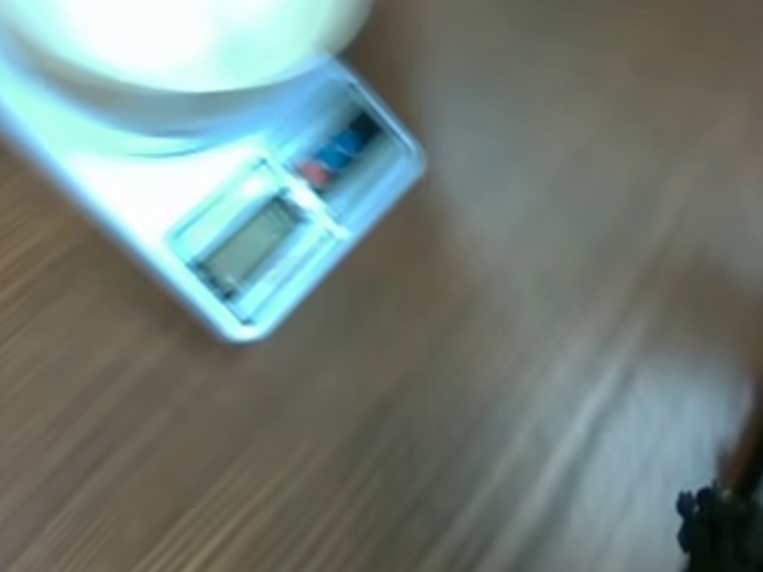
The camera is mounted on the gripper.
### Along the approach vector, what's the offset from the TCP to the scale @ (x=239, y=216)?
Close to 25.7 cm.

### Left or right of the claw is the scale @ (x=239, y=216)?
Left, no doubt.

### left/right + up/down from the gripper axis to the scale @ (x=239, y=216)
It's 5.1 cm to the left and 6.8 cm down.

